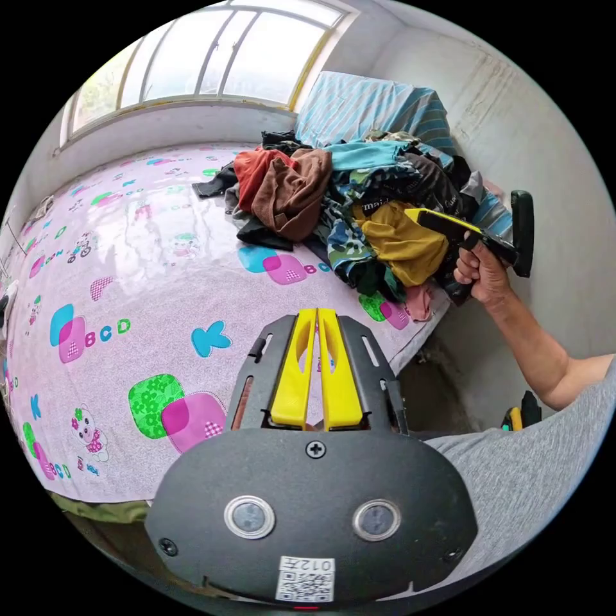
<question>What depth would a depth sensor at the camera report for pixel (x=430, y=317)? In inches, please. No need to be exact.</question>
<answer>27</answer>
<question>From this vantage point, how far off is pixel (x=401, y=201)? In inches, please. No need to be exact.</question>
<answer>21</answer>
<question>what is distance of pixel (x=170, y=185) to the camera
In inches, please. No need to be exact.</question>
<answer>23</answer>
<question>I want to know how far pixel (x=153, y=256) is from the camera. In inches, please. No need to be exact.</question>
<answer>16</answer>
